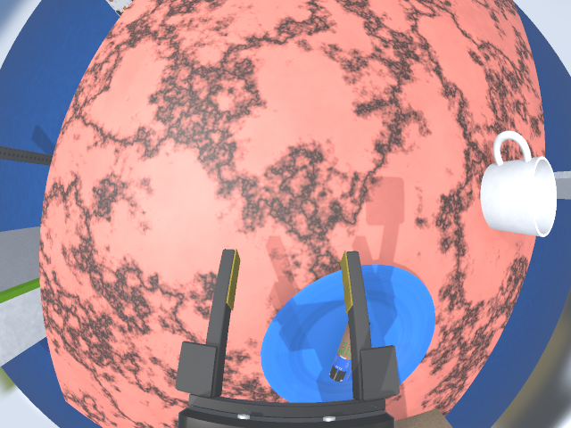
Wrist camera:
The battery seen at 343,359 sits 18 cm from the camera.
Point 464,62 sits 19 cm from the camera.
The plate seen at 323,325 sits 20 cm from the camera.
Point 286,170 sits 19 cm from the camera.
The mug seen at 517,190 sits 15 cm from the camera.
